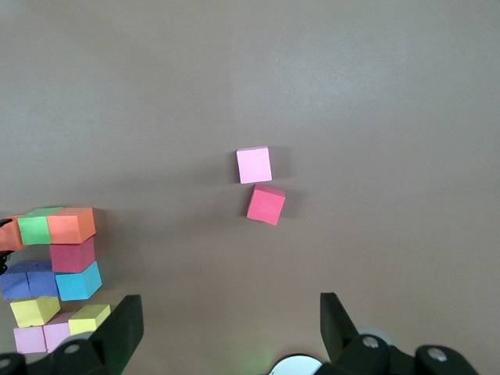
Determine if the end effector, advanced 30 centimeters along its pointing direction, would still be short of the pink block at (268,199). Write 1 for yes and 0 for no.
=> 1
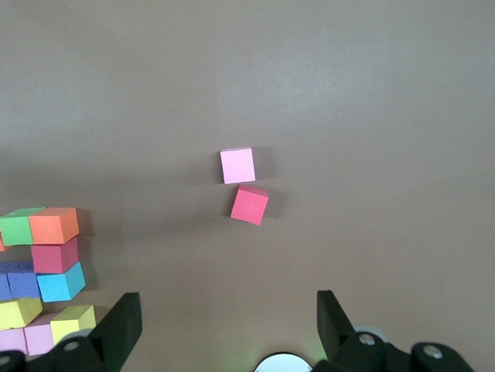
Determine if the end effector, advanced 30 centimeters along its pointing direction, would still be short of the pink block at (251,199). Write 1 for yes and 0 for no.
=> 1
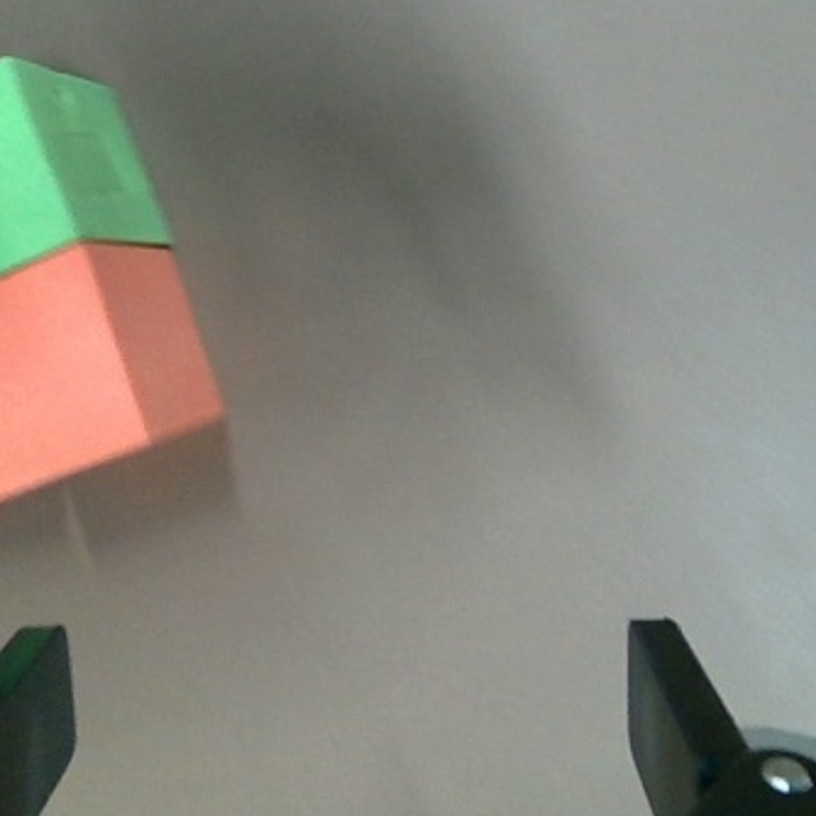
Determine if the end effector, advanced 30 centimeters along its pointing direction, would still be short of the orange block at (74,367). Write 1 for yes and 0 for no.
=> 0
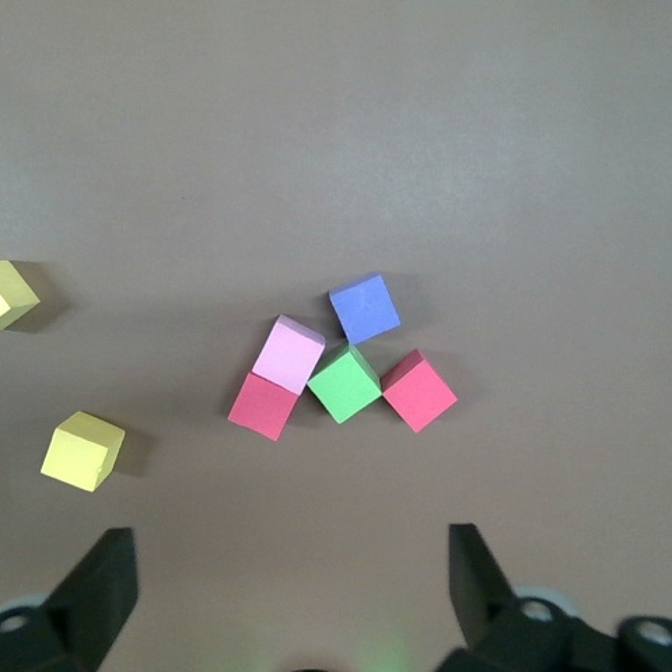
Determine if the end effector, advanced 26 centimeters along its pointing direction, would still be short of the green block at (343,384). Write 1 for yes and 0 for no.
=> 1
